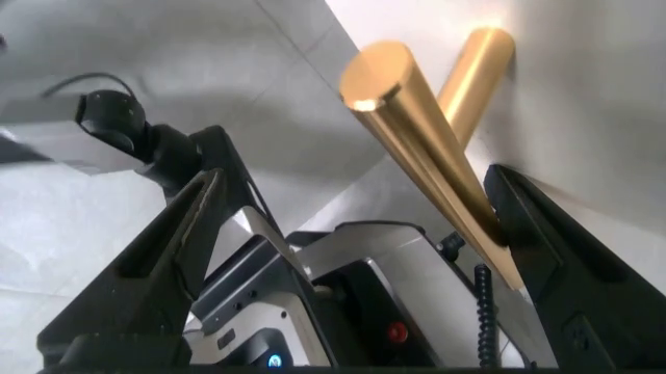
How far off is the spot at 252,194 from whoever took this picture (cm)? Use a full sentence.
The distance from the camera to the spot at 252,194 is 46.7 centimetres.
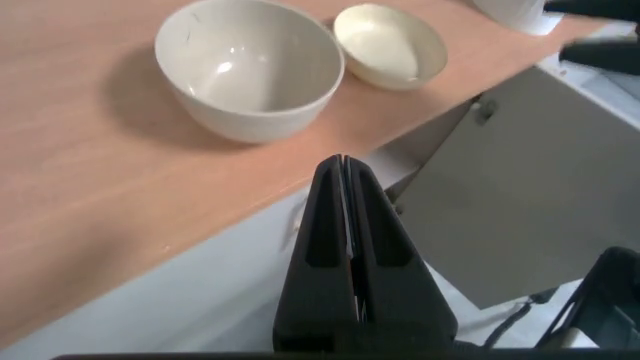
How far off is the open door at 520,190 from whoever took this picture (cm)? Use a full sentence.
The distance from the camera to the open door at 520,190 is 67.7 centimetres.
